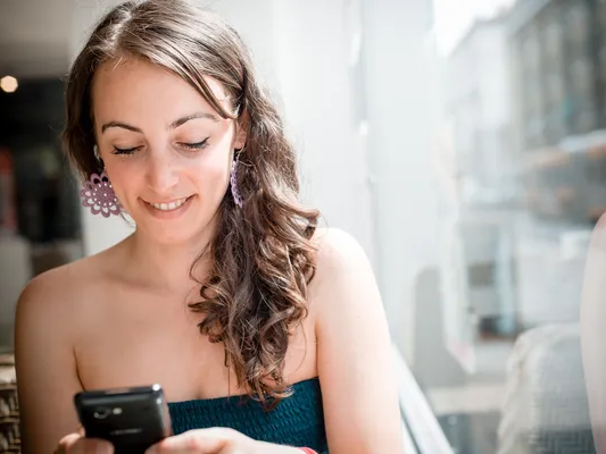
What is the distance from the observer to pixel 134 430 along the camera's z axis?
720 millimetres

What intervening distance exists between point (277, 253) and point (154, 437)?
375 mm

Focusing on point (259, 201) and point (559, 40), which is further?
point (259, 201)

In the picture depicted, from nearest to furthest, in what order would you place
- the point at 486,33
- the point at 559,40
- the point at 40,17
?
1. the point at 559,40
2. the point at 40,17
3. the point at 486,33

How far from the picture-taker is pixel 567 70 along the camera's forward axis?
800 mm

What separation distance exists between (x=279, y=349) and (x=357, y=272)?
0.56 feet

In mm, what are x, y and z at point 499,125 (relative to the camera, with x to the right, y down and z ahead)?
(395, -204, 1320)

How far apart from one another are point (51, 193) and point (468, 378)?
0.80 m

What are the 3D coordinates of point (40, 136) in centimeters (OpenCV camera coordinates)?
(-39, -14, 98)

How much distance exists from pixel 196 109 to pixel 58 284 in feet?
1.21

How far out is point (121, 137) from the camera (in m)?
0.82

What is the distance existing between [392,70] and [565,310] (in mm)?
453

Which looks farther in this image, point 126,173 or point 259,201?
point 259,201

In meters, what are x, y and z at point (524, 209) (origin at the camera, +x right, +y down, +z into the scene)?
(0.39, -0.03, 1.17)

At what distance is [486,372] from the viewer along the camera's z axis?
120cm

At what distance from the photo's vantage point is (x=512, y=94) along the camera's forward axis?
1236 mm

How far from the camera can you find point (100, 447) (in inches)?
28.4

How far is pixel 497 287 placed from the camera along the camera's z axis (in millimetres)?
1271

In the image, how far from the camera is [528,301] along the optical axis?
1.13 m

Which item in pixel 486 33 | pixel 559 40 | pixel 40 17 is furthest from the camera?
pixel 486 33

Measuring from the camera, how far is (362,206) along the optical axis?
1.05 meters

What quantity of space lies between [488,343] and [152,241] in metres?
0.66
